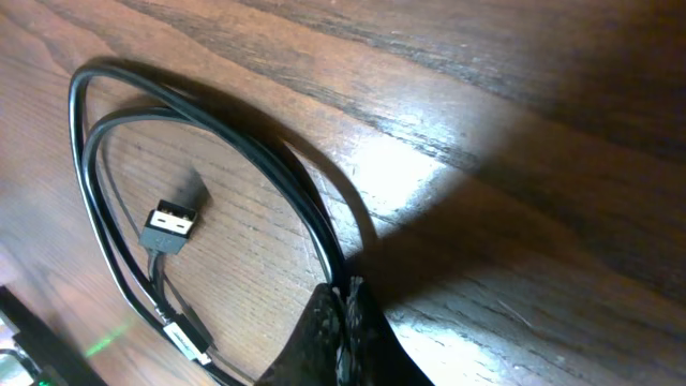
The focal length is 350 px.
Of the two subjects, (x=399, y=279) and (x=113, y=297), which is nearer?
(x=399, y=279)

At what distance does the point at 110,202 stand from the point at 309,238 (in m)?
0.116

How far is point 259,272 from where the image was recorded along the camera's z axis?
0.117 metres

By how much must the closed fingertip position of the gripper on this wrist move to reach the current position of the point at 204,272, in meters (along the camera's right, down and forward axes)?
(-0.054, -0.002, 0.044)

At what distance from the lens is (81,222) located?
0.194 metres

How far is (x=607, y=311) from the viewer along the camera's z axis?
0.203 feet

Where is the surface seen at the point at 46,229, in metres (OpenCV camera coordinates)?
(-0.205, 0.027, 0.240)

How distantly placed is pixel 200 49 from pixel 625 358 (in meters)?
0.114

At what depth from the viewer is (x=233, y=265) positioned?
0.124 m

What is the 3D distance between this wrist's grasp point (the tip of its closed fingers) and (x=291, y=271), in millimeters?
22

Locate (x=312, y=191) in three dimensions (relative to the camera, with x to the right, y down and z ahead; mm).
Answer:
(-7, 0, 89)

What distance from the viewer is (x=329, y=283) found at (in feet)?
0.299

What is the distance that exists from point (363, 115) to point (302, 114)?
0.052ft

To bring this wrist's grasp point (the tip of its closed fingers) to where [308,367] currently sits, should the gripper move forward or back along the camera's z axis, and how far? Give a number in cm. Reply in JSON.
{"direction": "back", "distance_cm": 3.8}

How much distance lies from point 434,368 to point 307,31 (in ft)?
0.290

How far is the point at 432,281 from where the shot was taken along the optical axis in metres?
0.080

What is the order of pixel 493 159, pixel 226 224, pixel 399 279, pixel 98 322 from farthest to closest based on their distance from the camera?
1. pixel 98 322
2. pixel 226 224
3. pixel 399 279
4. pixel 493 159

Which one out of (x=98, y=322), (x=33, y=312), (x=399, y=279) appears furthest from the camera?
(x=33, y=312)

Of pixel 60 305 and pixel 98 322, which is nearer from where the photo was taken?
pixel 98 322

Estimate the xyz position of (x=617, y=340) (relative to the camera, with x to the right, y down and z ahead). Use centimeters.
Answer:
(5.1, 2.7, 6.3)

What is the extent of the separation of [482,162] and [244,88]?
0.058 m

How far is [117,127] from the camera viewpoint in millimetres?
127

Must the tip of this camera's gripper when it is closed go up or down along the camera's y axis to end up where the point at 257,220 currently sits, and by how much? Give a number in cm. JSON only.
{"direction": "up", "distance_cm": 2.6}

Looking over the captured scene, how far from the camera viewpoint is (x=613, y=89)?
0.161ft

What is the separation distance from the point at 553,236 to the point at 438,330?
3.8 cm

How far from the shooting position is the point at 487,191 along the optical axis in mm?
65
